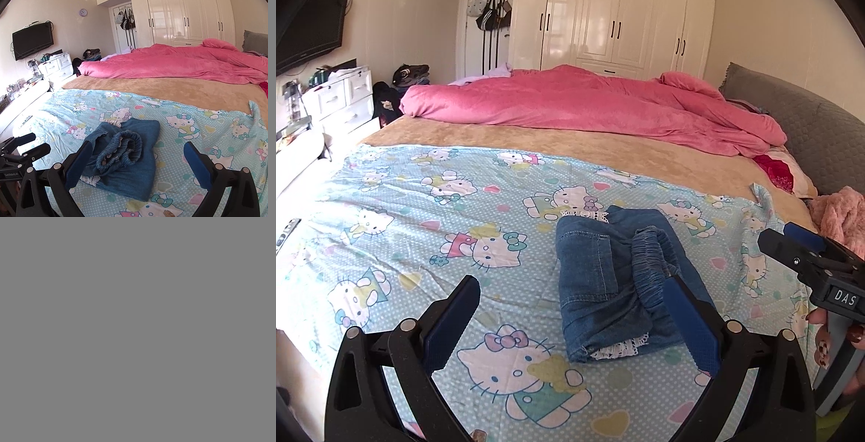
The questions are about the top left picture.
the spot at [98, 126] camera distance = 32.1 cm
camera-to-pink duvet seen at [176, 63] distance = 65.7 cm
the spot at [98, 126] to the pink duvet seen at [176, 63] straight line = 61.1 cm
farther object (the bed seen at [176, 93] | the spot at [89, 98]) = the spot at [89, 98]
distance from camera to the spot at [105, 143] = 26.0 cm
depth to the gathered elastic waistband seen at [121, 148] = 23.6 cm
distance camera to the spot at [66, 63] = 151.3 cm
